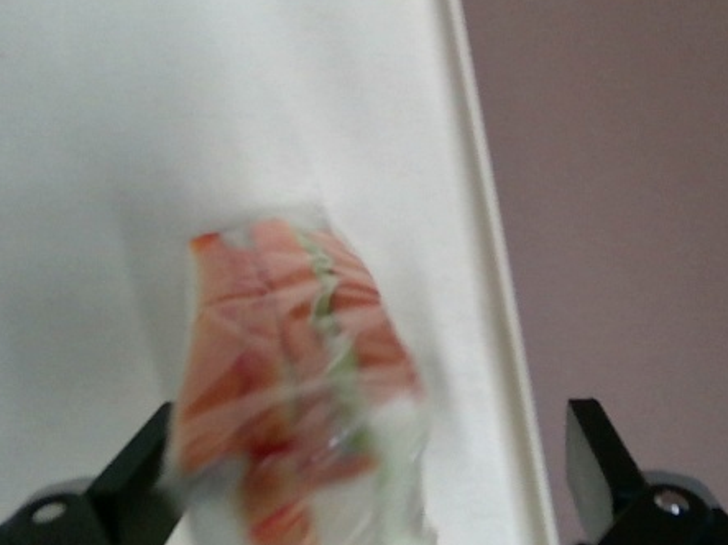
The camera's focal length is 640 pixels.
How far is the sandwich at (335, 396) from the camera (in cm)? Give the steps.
True size ≈ 5.5 cm
Edges: (179, 396), (424, 396)
Size in the image = 424 - 179 = 245 px
Depth = focal length · true size / size in the image = 640 · 5.5 / 245 = 14.4 cm
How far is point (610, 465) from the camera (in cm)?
10.9
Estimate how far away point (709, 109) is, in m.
0.278
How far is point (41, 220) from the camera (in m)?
0.201
